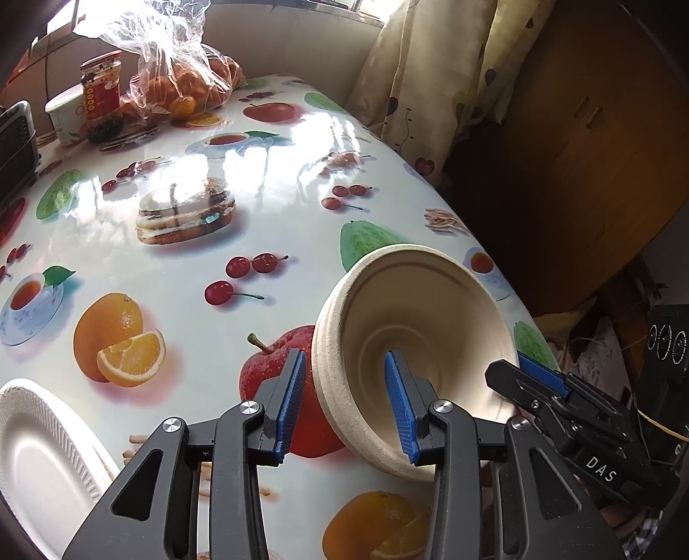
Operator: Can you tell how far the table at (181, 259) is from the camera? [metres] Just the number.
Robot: 0.172
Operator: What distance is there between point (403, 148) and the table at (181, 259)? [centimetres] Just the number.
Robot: 47.9
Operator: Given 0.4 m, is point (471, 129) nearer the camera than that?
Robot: no
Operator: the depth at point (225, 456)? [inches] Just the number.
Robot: 2.2
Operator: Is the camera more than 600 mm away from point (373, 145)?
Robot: no
